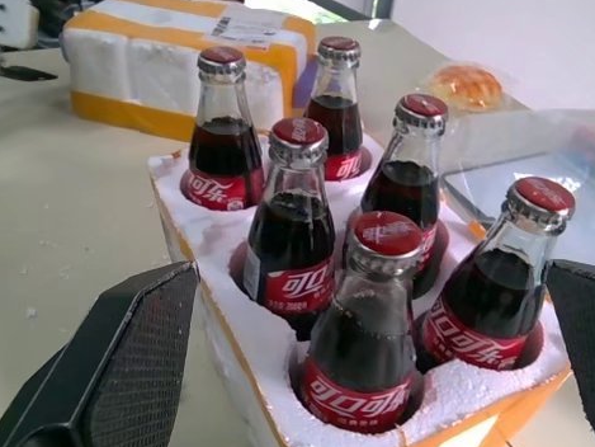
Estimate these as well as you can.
1. i need the depth for pixel x=400, y=128
Report lengths in cm.
Around 26.9 centimeters.
2. pixel x=326, y=438 vs pixel x=454, y=299, which is further away
The farther one is pixel x=454, y=299.
3. Verify: pixel x=315, y=175 has smaller depth from the camera than pixel x=395, y=10. True or false?
True
